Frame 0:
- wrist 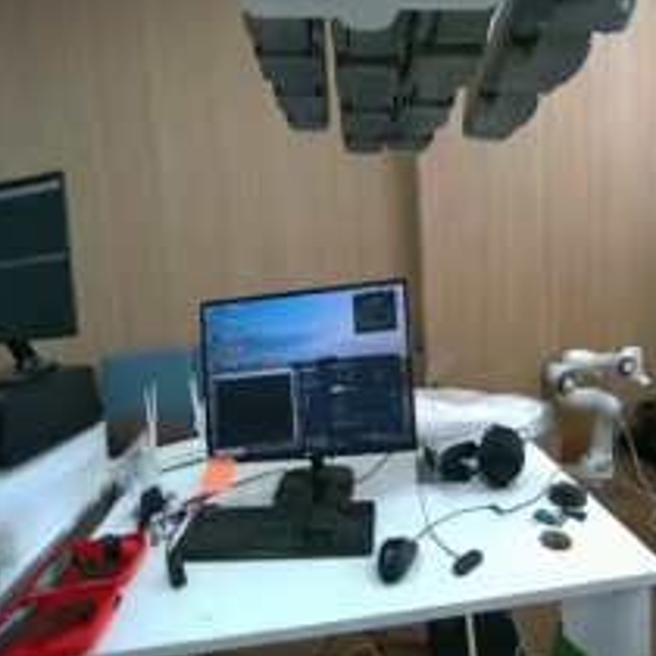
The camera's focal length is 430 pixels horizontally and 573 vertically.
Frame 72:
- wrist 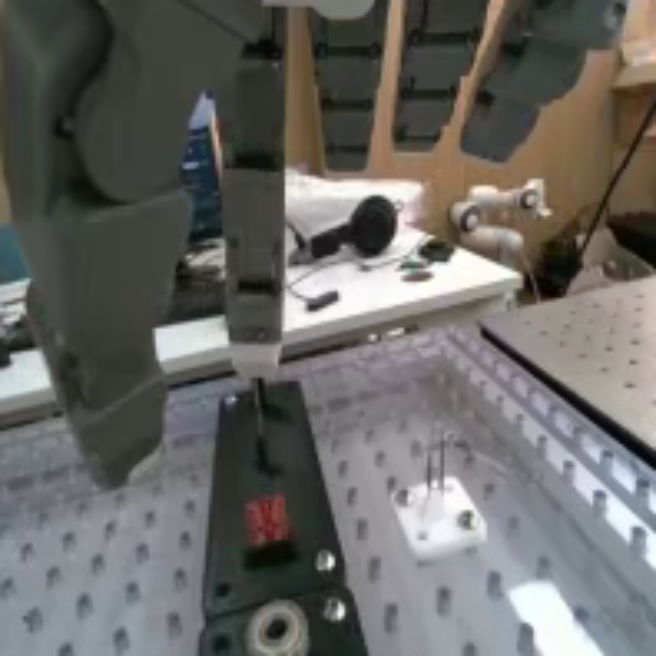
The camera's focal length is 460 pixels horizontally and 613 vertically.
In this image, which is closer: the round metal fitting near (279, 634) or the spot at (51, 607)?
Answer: round metal fitting near (279, 634)
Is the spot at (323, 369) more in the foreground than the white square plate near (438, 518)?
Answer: No
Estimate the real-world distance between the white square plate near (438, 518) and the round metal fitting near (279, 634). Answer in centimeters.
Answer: 10
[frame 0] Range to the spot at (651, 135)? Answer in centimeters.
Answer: 261
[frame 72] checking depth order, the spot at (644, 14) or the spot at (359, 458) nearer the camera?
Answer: spot at (359, 458)
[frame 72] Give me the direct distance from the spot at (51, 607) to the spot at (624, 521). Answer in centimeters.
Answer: 29
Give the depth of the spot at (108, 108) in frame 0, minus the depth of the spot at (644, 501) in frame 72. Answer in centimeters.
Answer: 251
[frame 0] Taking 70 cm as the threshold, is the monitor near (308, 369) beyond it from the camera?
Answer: Yes
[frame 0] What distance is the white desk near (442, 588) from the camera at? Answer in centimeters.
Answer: 77
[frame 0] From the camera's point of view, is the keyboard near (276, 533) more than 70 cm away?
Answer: Yes
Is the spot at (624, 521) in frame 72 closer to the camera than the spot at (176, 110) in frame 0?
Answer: Yes
